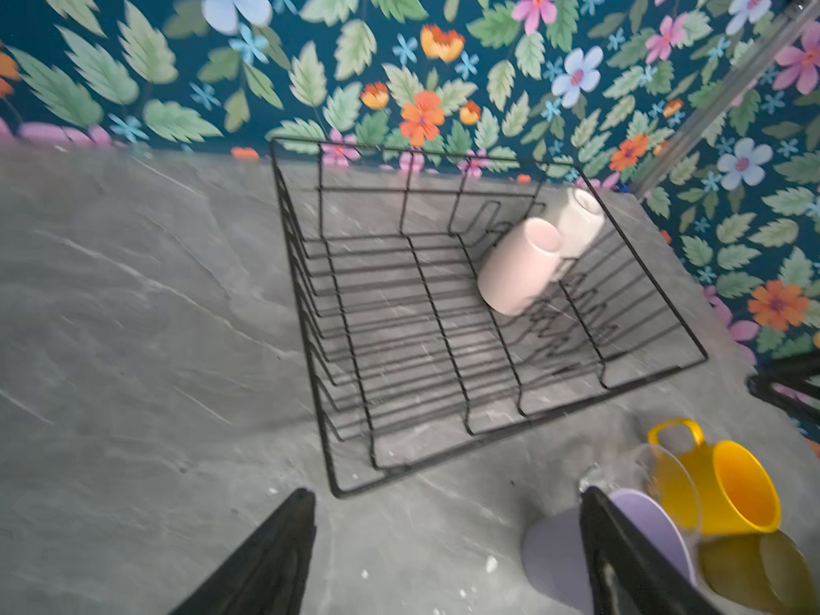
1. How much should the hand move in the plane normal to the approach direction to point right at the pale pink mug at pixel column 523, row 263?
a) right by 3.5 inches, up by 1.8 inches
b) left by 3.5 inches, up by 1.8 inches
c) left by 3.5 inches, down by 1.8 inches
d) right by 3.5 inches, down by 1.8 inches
d) right by 3.5 inches, down by 1.8 inches
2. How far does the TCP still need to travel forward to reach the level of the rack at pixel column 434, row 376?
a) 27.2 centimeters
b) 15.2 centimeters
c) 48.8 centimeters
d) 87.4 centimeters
a) 27.2 centimeters
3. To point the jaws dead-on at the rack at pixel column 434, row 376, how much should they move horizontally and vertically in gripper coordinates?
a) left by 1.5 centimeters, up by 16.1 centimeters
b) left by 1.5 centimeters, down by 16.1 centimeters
b) left by 1.5 centimeters, down by 16.1 centimeters
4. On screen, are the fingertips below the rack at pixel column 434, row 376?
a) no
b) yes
b) yes
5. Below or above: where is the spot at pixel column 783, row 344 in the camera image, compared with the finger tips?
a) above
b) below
a) above
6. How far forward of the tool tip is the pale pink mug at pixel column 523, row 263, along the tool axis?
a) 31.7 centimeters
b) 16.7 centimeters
a) 31.7 centimeters
